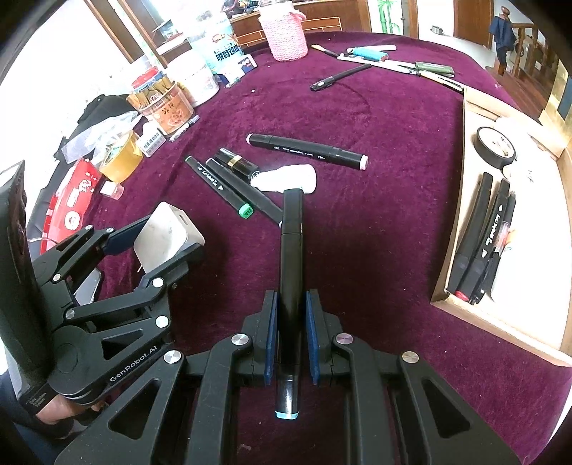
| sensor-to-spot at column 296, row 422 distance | 12.8 cm |
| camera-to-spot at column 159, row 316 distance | 9.8 cm |
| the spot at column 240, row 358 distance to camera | 7.2 cm |
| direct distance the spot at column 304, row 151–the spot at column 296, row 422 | 25.0 cm |
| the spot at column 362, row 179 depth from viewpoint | 19.5 cm |
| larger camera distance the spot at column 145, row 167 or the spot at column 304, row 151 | the spot at column 145, row 167 |
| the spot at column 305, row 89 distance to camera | 28.2 cm |
